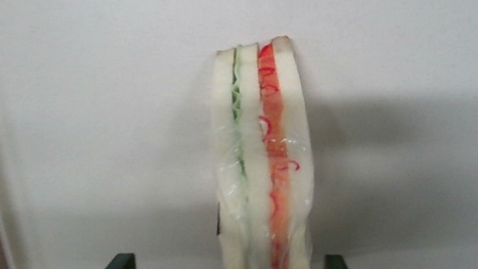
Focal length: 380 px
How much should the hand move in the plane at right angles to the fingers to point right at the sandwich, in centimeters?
Right by 1.5 cm, then up by 2.8 cm
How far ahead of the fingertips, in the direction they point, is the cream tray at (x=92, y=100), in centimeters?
Around 9.6 cm
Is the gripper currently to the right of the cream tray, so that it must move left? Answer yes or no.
Yes
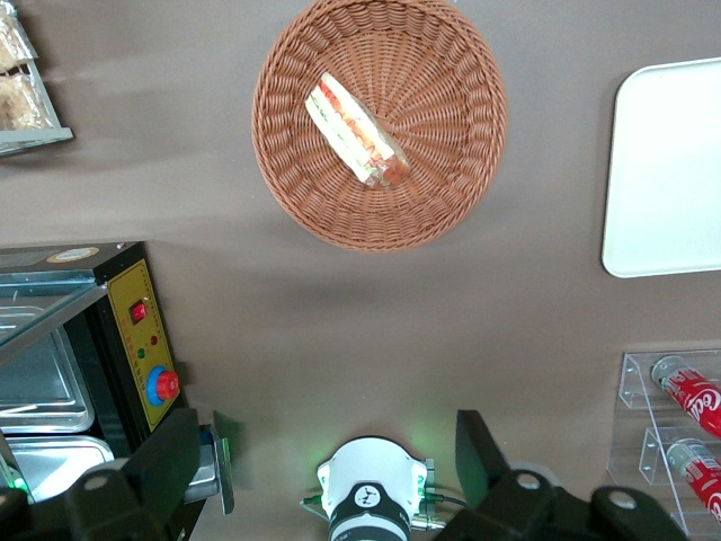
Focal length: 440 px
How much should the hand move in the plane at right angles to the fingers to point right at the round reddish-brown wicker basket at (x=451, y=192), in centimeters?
Right by 12.5 cm, then up by 9.2 cm
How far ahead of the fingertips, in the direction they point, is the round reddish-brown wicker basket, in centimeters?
Around 40.6 cm
